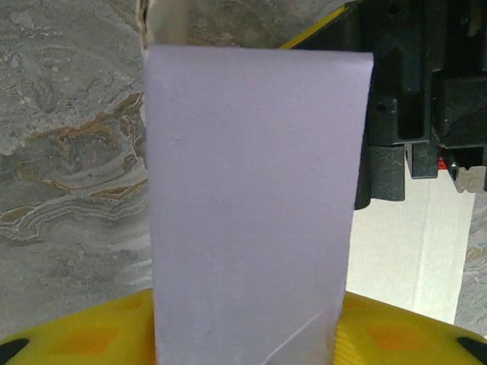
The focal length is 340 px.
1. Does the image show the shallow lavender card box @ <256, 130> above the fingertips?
yep
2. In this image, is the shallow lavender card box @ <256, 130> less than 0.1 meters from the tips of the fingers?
yep
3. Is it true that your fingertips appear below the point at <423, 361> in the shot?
nope
